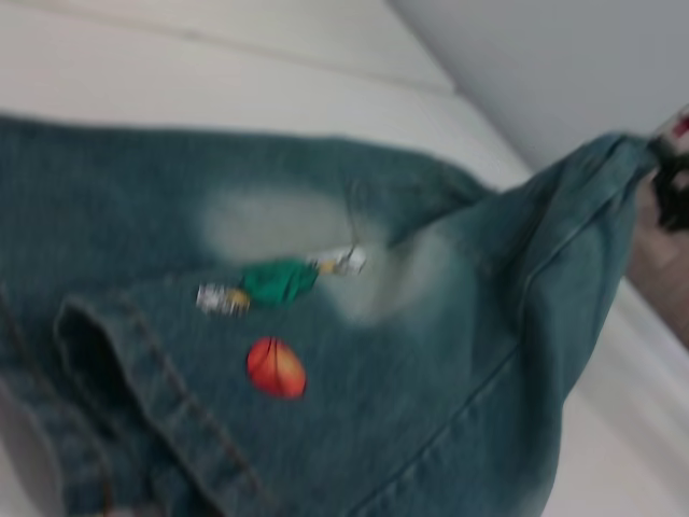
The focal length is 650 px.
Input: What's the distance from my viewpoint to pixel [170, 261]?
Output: 12.0 inches.
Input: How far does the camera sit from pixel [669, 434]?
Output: 22.8 inches.
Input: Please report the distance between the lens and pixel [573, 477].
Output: 16.6 inches.
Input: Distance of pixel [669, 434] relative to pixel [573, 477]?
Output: 8.3 inches.
